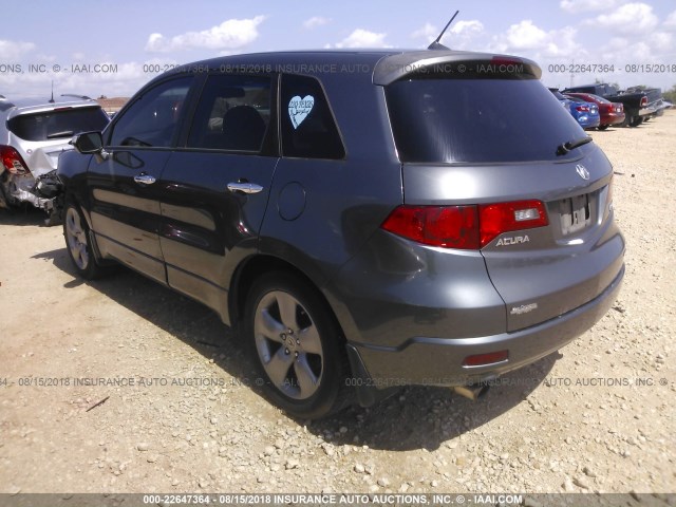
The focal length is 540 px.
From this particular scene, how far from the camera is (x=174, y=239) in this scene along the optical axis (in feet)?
11.4

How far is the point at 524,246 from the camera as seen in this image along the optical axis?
226 centimetres

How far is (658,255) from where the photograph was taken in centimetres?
519

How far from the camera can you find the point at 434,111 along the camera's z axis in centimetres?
233

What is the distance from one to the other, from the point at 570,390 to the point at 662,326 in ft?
3.85

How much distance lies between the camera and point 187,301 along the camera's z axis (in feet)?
14.8

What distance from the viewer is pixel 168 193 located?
3.42m

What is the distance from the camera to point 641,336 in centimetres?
366

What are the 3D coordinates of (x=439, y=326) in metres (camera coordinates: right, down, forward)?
(0.41, 0.29, 2.17)

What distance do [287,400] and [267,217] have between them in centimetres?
100

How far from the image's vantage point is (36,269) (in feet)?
18.3

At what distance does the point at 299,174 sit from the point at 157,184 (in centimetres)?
136

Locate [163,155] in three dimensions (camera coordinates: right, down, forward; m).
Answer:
(-1.14, -0.64, 3.55)

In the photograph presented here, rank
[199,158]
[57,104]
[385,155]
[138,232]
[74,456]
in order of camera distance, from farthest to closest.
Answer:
1. [57,104]
2. [138,232]
3. [199,158]
4. [74,456]
5. [385,155]

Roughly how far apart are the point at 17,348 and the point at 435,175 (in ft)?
10.8

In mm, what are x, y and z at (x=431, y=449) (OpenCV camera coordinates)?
(462, 969, 2686)

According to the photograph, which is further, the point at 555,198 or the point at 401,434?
the point at 401,434

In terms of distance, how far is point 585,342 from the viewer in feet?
11.8

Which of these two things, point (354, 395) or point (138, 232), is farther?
point (138, 232)

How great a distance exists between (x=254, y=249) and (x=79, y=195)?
103 inches

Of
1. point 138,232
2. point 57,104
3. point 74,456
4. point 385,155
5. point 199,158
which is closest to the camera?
point 385,155

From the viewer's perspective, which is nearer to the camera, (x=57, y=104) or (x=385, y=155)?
(x=385, y=155)

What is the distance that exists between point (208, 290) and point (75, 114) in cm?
548
